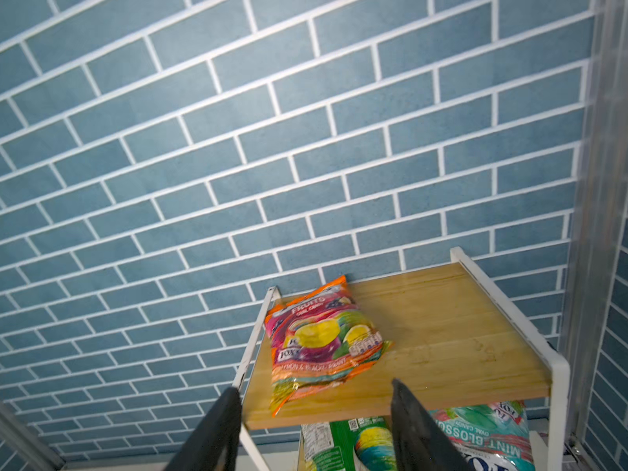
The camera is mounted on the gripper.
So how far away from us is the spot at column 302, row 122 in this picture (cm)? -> 34.6 cm
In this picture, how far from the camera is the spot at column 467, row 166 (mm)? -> 351 mm
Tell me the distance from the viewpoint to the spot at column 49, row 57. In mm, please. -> 335 mm
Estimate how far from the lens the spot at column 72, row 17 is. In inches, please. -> 12.5 in
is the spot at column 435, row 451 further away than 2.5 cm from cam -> yes
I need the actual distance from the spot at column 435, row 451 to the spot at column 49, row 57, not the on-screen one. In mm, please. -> 518 mm
